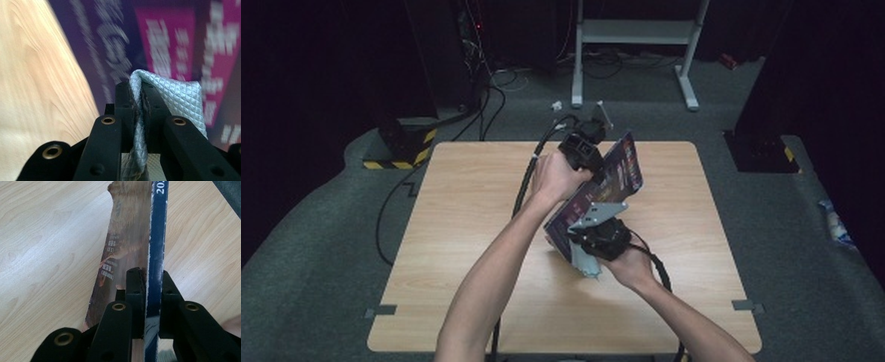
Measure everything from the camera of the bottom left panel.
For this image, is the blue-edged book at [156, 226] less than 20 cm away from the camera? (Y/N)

Y

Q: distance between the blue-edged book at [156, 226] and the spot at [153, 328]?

4.6 cm

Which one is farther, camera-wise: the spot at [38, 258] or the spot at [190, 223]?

The spot at [190, 223]

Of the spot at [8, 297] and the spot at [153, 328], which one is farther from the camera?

The spot at [8, 297]

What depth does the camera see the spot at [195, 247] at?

33.8 cm

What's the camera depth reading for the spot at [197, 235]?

34.1 cm

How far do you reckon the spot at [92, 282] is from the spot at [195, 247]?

22.6 cm

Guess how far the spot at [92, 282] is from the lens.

29.7 cm

